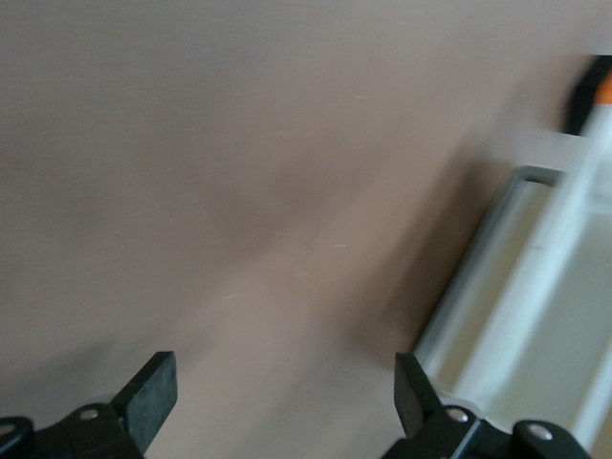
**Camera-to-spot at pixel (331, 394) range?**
Roughly 0.325 m

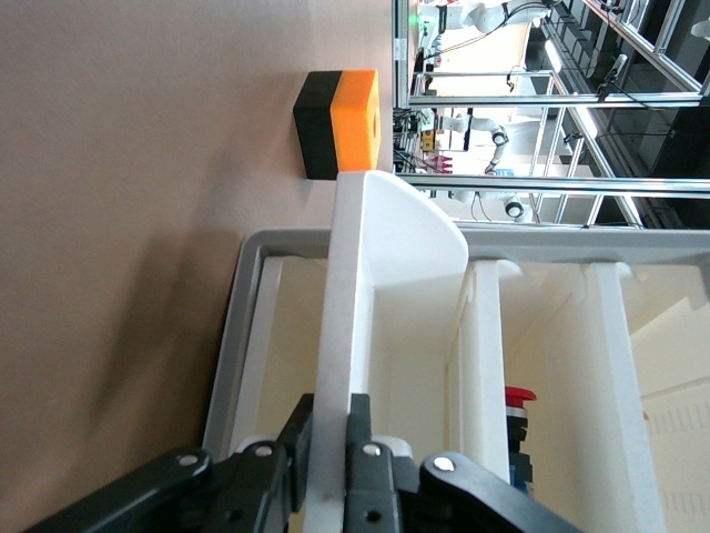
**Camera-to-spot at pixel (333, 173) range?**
Roughly 0.410 m

